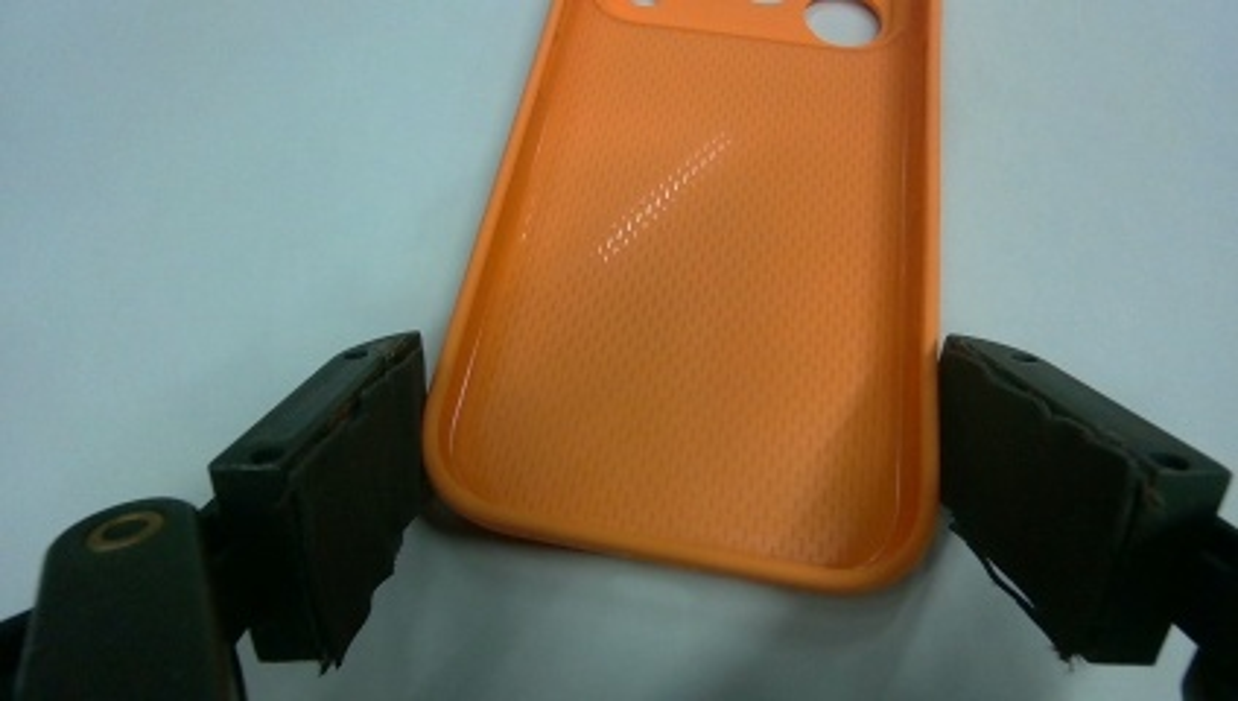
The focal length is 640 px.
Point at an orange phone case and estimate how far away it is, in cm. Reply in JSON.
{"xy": [681, 413], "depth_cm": 9.4}
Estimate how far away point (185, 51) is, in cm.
13.9
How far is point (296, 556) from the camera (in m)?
0.062
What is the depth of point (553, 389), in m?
0.096
